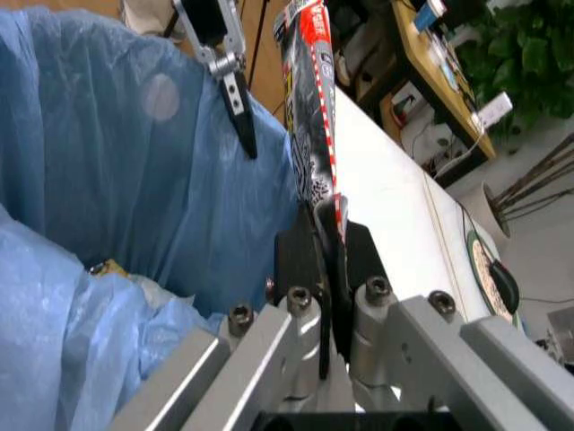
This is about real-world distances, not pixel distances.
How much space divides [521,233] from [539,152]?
1.798ft

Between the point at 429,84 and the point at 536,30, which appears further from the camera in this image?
the point at 536,30

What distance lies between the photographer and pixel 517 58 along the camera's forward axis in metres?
2.068

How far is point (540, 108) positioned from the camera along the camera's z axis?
85.04 inches

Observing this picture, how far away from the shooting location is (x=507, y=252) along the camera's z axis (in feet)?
7.480

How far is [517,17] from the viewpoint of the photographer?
2106 millimetres

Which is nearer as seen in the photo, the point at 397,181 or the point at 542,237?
the point at 397,181

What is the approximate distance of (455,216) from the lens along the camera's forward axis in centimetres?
75.4

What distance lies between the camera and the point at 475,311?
2.065 ft

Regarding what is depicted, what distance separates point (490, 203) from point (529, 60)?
765 millimetres

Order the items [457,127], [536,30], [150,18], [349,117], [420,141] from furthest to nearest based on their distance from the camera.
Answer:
[420,141] > [536,30] > [457,127] > [150,18] > [349,117]

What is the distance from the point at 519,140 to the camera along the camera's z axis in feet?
8.101

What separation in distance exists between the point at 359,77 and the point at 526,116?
132.9cm

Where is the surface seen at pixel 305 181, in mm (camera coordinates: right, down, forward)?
(10, -12, 136)

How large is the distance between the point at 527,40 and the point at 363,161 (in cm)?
228.5

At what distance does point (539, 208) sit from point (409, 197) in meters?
2.207

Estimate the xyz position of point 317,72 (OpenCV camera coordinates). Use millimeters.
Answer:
(15, -50, 134)

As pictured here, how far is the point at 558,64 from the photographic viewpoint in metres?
1.937

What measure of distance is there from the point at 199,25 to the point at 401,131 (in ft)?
9.359

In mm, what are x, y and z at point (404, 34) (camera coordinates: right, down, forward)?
(531, -607, 1281)

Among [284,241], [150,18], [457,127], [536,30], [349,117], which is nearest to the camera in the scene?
[284,241]

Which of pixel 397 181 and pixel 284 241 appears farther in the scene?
pixel 397 181

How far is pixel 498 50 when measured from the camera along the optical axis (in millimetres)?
2144
